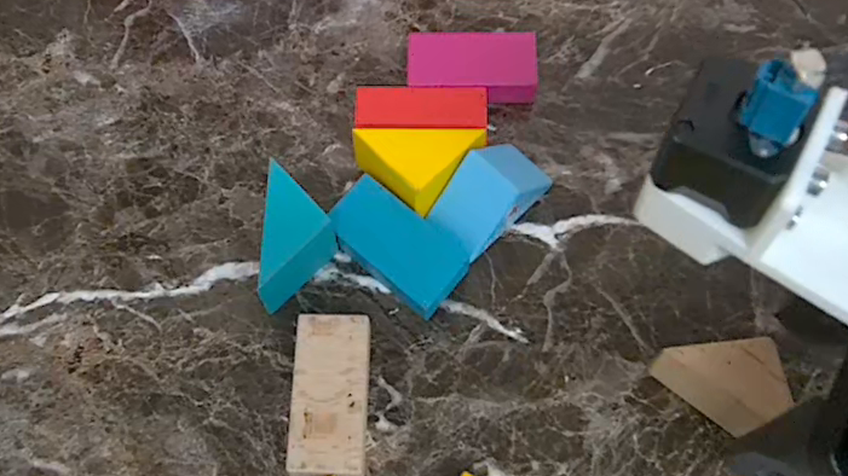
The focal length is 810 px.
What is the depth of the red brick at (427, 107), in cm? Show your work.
Physical span ≈ 6.0 cm
Edge pixels: (356, 107), (488, 107)
Apparent span = 488 − 356 = 132 px
Distance from the camera = focal length × physical span / apparent span = 810 × 6.0 / 132 = 36.8 cm
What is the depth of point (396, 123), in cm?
36.6
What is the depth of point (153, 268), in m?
0.363
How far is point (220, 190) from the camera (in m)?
0.377
